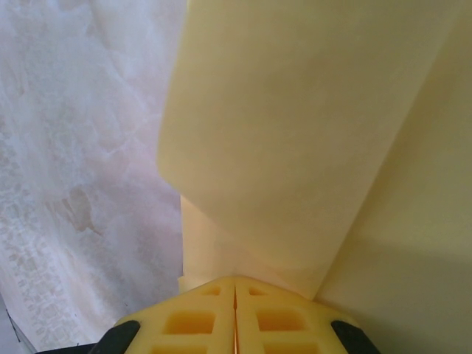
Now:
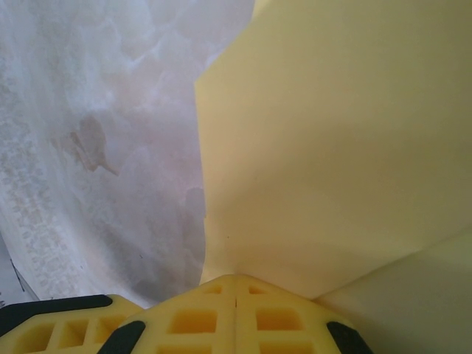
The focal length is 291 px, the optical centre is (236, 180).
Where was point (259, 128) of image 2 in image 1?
[196, 210]
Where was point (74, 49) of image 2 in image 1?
[63, 137]
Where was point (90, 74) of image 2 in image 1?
[76, 156]
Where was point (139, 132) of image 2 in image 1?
[116, 204]
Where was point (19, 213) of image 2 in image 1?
[15, 262]
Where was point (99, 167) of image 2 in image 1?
[86, 228]
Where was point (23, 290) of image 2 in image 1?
[19, 341]
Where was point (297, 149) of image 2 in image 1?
[221, 226]
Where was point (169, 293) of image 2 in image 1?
hidden
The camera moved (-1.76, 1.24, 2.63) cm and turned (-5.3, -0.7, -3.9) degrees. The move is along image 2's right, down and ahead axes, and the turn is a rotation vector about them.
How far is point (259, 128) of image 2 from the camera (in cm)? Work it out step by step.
Same point in image 1: (196, 210)
Lens distortion: small
With the camera's turn undone = (196, 210) rotated by (5.3, 0.7, 3.9) degrees = (199, 180)
Shift in x = 199 - 259 = -60 px
Pixels from centre = 199 - 236 = -37 px
Depth = (focal length × move right - pixels from centre × move ahead) / shift = (291 × (-1.76) - (-37) × 2.63) / (-60) = (-512.16 - (-97.31)) / (-60) = -414.85 / (-60) = 6.9 cm
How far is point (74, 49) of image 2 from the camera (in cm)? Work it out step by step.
Same point in image 1: (63, 137)
Lens distortion: small
With the camera's turn undone = (63, 137) rotated by (5.3, 0.7, 3.9) degrees = (69, 98)
Shift in y = 98 - 49 = 49 px
Pixels from centre = 98 - 180 = -82 px
Depth = (focal length × move down - pixels from centre × move ahead) / shift = (291 × 1.24 - (-82) × 2.63) / 49 = (360.84 - (-215.66)) / 49 = 576.5 / 49 = 11.8 cm
